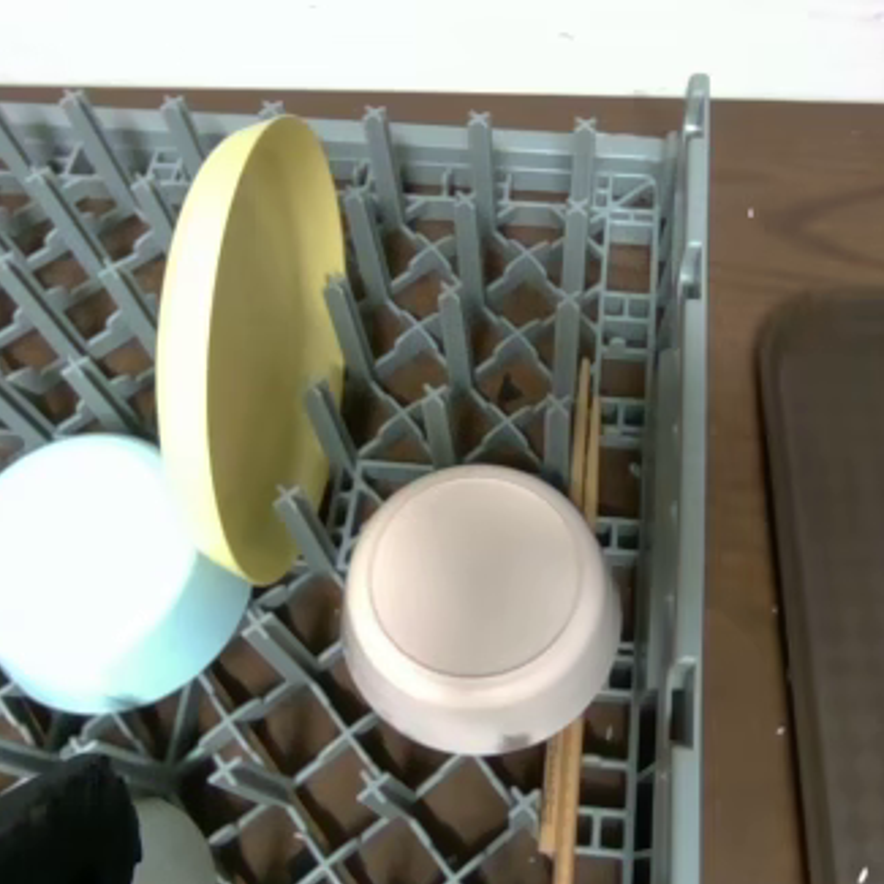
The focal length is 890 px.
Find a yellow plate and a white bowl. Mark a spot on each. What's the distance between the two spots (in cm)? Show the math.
Yellow plate: pixel (259, 248), depth ≈ 34.6 cm
White bowl: pixel (482, 599), depth ≈ 33.4 cm
Gap across the image ≈ 16.2 cm
Depth gap = 34.6 − 33.4 = 1.2 cm
Distance = √(gap across the image² + depth gap²) = √(16.2² + 1.2²) = 16.2 cm
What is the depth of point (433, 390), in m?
0.472
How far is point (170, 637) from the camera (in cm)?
34.8
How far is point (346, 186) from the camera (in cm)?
53.6
